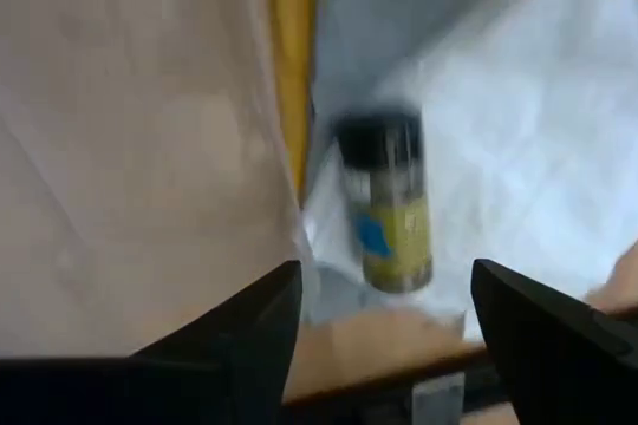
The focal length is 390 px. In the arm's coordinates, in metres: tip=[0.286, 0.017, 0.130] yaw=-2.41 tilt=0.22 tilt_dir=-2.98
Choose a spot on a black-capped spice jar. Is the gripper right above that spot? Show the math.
Black-capped spice jar: at (383, 202)
Going straight down, the gripper lands at: (328, 147)
Error right in the image ≈ 0.024 m
Error up in the image ≈ -0.021 m
Image right, in the arm's axes = (cos(yaw), sin(yaw)) = (cos(-2.41), sin(-2.41)) = (-0.744, -0.668)
Image up, in the arm's axes = (-sin(yaw), cos(yaw)) = (0.668, -0.744)
Move = error right × image right + error up × image up = 0.024 × (-0.744, -0.668) + (-0.021) × (0.668, -0.744) = (-0.032, 0.000) m
New position = tip + move = (0.286, 0.017) + (-0.032, 0.000) = (0.254, 0.017) m
Distance to move = √((-0.032)² + 0.000²) = 0.032 m
Lined up (within 0.02 m)? 0.032 ≥ 0.02, so no
